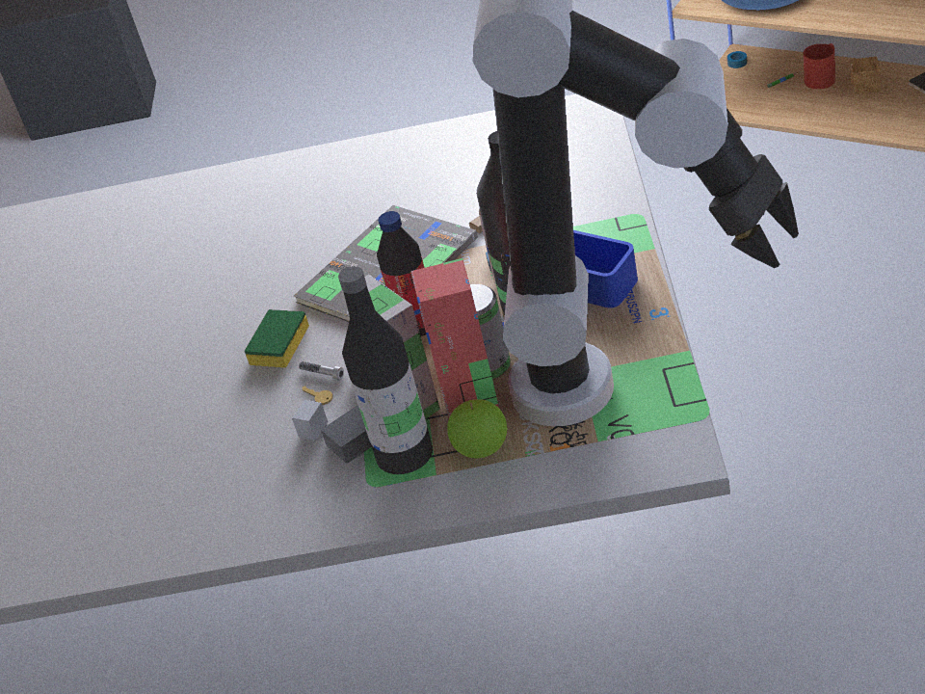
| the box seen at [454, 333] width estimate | 0.07 meters |
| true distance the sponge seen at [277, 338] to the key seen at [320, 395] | 0.13 meters |
